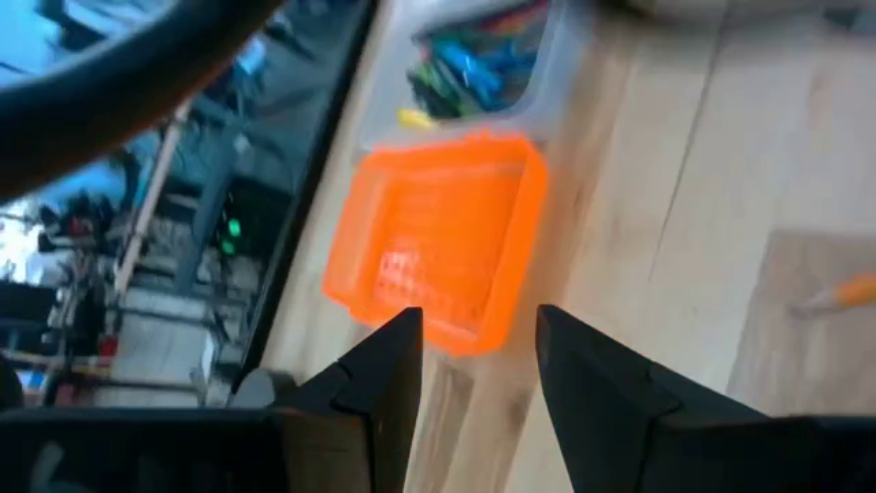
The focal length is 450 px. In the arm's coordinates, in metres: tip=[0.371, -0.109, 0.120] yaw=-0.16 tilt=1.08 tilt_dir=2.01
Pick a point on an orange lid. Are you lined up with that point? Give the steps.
Orange lid: at (438, 240)
Where the gripper would land, going straight down: (683, 387)
Offset right in the picture ≈ -0.150 m
Offset up in the picture ≈ 0.129 m
Picture right, in the arm's axes = (cos(yaw), sin(yaw)) = (cos(-0.16), sin(-0.16)) = (0.987, -0.159)
Picture up, in the arm's axes = (-sin(yaw), cos(yaw)) = (0.159, 0.987)
Move = offset right * picture right + offset up * picture up = -0.150 * (0.987, -0.159) + 0.129 * (0.159, 0.987) = (-0.128, 0.151) m
Goal = tip + move = (0.371, -0.109) + (-0.128, 0.151) = (0.243, 0.042) m
Distance to move = sqrt((-0.128)^2 + 0.151^2) = 0.198 m
Lined up (within 0.02 m)? 0.198 >= 0.02, so no
